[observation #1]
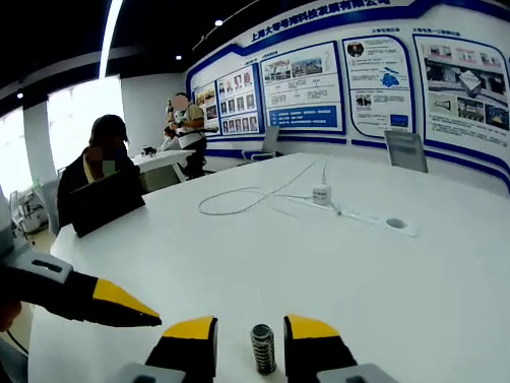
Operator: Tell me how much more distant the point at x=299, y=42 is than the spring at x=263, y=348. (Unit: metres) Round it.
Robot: 2.0 m.
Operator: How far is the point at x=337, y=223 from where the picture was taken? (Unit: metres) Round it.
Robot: 0.4 m.
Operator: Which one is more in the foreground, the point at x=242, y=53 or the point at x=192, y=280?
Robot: The point at x=192, y=280.
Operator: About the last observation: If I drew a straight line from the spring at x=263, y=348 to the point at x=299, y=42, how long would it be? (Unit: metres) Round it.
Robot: 2.8 m.
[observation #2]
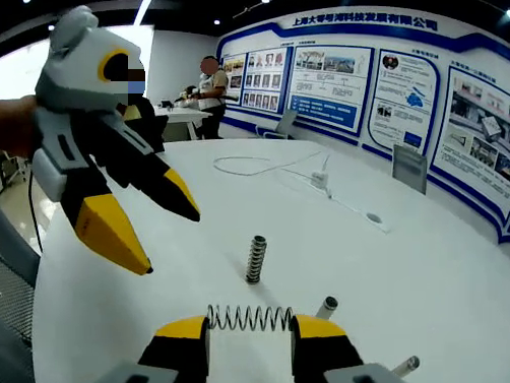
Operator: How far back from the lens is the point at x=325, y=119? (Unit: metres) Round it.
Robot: 2.4 m.
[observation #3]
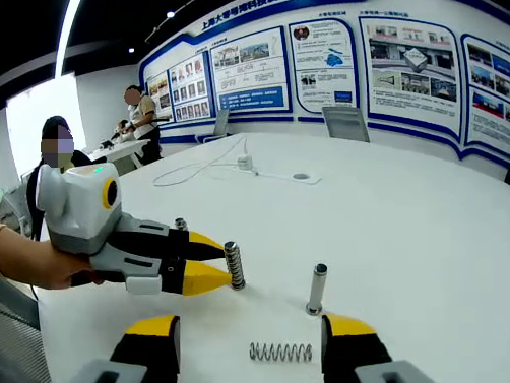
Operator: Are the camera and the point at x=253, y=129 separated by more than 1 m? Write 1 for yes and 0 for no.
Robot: 1
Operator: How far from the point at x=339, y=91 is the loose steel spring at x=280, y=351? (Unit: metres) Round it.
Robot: 2.2 m.
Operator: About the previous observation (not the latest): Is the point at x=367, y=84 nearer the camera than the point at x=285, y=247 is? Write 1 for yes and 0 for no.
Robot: 0
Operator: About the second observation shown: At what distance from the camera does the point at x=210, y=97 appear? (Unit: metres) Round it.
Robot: 2.4 m.
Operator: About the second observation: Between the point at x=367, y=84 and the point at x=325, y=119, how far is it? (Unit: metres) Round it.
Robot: 0.7 m.
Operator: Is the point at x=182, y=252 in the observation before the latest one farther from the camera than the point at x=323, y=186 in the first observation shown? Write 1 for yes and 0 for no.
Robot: 0
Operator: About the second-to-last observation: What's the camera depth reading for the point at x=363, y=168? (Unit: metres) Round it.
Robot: 0.9 m.
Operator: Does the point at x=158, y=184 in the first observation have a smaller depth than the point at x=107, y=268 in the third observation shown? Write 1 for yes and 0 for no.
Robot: 0
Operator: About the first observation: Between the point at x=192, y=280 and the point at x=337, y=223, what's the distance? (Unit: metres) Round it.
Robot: 0.3 m.
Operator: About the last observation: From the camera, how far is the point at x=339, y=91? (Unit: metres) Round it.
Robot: 1.8 m.
